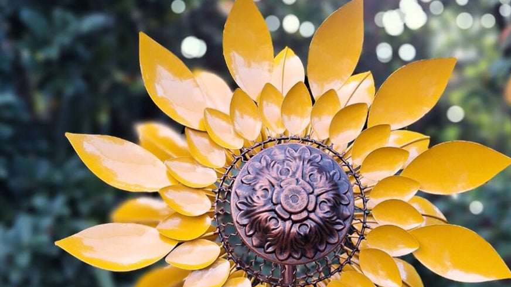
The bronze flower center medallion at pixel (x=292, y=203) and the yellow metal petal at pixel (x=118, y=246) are 0.198 meters apart.
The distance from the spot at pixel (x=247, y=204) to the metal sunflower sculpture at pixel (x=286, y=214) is 0.045 meters.
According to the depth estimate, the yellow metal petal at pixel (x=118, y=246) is 0.882 meters from the camera.
